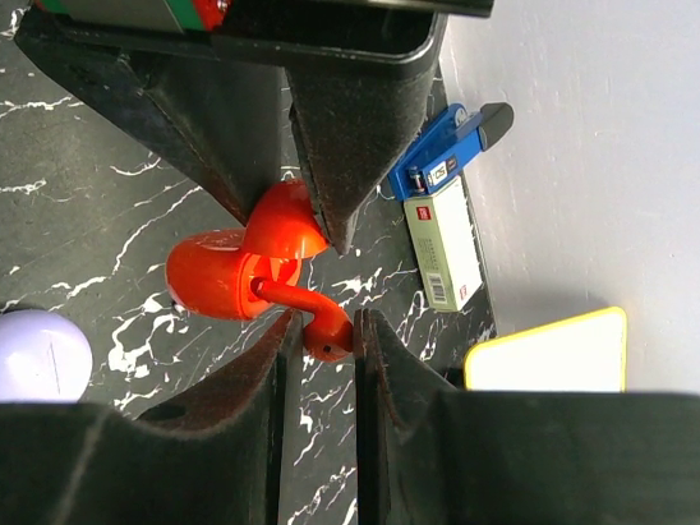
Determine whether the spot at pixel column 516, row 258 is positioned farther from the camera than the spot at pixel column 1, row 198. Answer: yep
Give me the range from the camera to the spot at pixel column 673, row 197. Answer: The picture puts the spot at pixel column 673, row 197 at a depth of 0.469 metres.
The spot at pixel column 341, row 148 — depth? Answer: The estimated depth of the spot at pixel column 341, row 148 from the camera is 0.091 metres.
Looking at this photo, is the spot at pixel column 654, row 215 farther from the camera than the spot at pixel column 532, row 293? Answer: nope
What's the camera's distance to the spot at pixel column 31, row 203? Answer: In camera coordinates, the spot at pixel column 31, row 203 has a depth of 0.215 metres.
